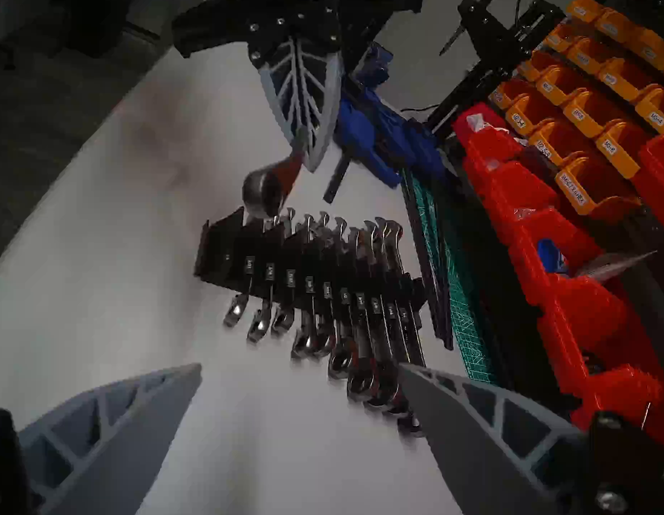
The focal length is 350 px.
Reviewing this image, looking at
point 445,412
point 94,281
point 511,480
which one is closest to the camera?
point 511,480

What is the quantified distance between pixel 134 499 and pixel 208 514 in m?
0.13

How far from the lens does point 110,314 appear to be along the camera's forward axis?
20.6 centimetres

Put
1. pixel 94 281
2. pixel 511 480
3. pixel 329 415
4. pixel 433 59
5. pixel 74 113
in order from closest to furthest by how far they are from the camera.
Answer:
pixel 511 480, pixel 94 281, pixel 329 415, pixel 74 113, pixel 433 59

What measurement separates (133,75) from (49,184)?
99.8 centimetres

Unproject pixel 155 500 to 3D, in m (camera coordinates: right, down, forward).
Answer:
(-0.093, 0.130, 0.161)

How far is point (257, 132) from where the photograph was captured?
0.44m

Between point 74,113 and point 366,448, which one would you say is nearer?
point 366,448

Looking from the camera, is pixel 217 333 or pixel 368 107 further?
pixel 368 107

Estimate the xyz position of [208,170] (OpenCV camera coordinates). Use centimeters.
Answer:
(-12.2, -8.8, 34.1)

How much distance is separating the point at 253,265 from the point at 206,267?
36mm

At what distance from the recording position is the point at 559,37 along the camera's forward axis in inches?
23.43

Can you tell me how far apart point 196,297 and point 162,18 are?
8.264ft

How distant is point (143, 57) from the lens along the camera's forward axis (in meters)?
1.94

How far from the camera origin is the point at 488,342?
448 mm

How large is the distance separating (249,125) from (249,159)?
69mm

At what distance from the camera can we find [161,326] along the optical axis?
8.73 inches

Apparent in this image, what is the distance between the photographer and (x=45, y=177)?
1.14 m

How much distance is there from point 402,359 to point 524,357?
0.914 ft

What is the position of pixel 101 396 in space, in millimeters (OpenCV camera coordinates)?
(-56, 33, 75)

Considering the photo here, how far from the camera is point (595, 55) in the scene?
53.3 cm

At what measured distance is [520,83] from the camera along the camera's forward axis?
65.9 cm

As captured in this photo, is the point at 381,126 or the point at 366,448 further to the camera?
the point at 381,126
